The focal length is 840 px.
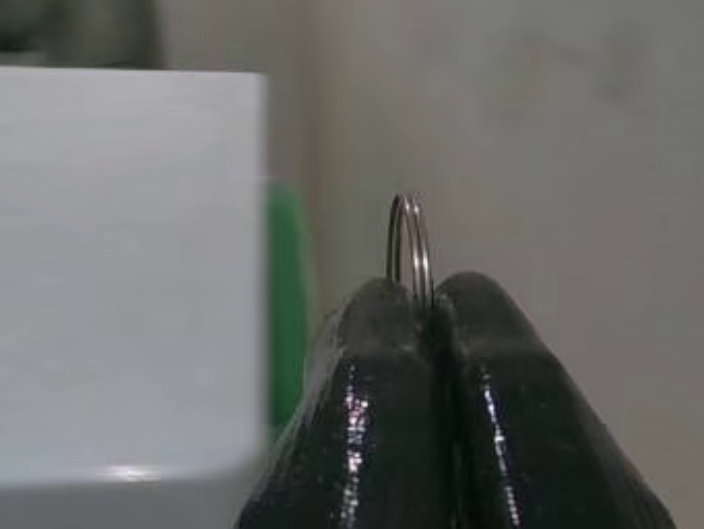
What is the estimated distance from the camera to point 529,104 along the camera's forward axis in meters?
0.519

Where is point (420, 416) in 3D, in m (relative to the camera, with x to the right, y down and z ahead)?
(0.005, 0.012, 0.068)

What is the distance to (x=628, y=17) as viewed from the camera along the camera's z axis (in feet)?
1.292

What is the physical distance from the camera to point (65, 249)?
49.7 centimetres

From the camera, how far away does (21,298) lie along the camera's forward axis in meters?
0.438

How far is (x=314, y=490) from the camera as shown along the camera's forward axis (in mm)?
62

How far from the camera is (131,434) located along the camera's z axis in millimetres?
333

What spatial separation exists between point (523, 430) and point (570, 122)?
419 millimetres

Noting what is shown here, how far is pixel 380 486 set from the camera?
6.2 centimetres

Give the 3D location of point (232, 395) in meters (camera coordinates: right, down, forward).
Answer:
(-0.051, 0.056, 0.360)

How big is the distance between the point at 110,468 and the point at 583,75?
30.3cm

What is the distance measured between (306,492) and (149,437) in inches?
11.24

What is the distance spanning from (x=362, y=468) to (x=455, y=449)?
0.033ft

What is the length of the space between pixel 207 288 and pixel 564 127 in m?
0.216

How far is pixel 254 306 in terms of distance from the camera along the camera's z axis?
0.437 metres

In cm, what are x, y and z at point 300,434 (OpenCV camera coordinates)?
(-0.4, 1.4, 6.7)

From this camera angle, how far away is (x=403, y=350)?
0.246 feet

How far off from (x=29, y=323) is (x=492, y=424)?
385 mm
